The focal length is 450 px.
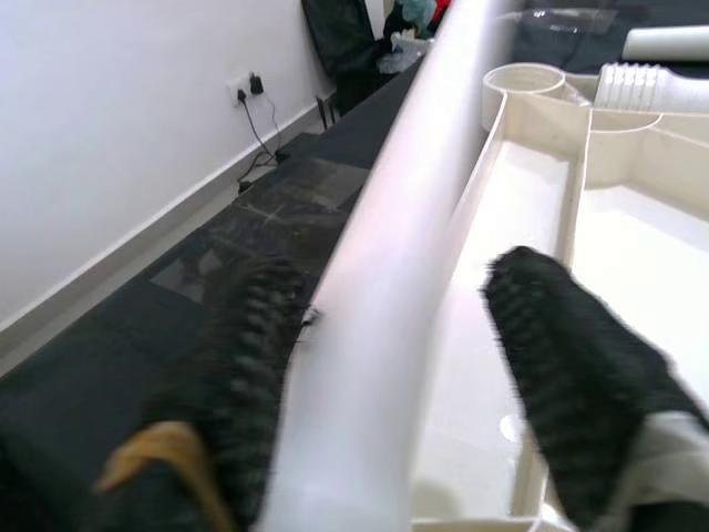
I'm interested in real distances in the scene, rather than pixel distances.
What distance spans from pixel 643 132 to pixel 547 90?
5.7 centimetres

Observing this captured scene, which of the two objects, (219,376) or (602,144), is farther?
(602,144)

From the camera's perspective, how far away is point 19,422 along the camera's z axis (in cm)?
18.3

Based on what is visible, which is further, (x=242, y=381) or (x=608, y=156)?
(x=608, y=156)

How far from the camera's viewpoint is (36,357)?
215mm

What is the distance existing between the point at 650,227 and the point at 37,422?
0.280m

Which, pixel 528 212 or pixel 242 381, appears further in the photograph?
pixel 528 212

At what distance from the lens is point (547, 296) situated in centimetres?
7.8

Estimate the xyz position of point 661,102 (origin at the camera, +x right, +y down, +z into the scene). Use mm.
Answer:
(160, -84, 234)

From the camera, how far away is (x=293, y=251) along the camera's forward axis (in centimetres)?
24.1

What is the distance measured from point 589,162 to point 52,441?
0.277 m

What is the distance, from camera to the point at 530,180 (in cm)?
23.4

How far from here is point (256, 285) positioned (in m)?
0.084

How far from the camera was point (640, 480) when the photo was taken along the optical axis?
6.1 centimetres

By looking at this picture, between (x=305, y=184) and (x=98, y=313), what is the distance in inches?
5.51

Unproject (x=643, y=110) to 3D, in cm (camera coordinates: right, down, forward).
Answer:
(15.1, -8.0, 23.6)

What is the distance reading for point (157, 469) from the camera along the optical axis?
61 millimetres

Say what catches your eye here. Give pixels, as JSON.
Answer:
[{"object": "leg", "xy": [410, 222]}]
